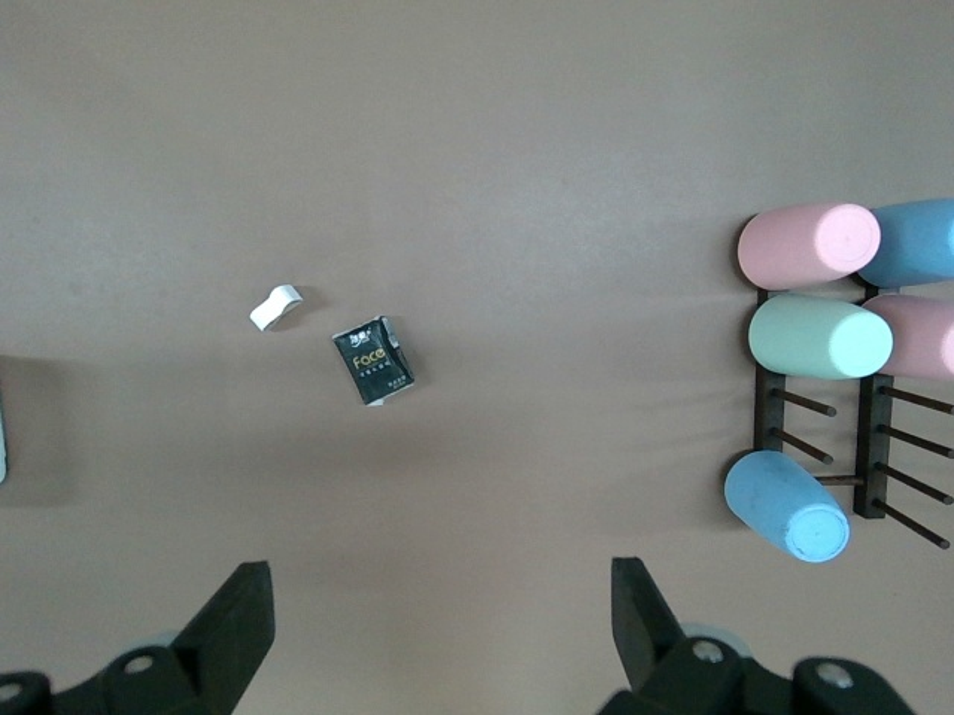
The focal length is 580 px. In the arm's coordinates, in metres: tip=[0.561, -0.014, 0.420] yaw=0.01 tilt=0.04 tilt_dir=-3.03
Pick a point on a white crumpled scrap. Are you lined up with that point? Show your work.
White crumpled scrap: pixel (275, 306)
Going straight down, the gripper lands at: (481, 369)
Gap right in the image ≈ -0.193 m
Gap up in the image ≈ 0.067 m
Image right, in the arm's axes = (cos(yaw), sin(yaw)) = (cos(0.01), sin(0.01)) = (1.000, 0.010)
Image up, in the arm's axes = (-sin(yaw), cos(yaw)) = (-0.010, 1.000)
Move = gap right · image right + gap up · image up = -0.193 · (1.000, 0.010) + 0.067 · (-0.010, 1.000) = (-0.194, 0.065) m
Goal = tip + move = (0.561, -0.014) + (-0.194, 0.065) = (0.367, 0.051) m
Length of the move = √((-0.194)² + 0.065²) = 0.205 m
Lined up (within 0.02 m)? 0.205 ≥ 0.02, so no
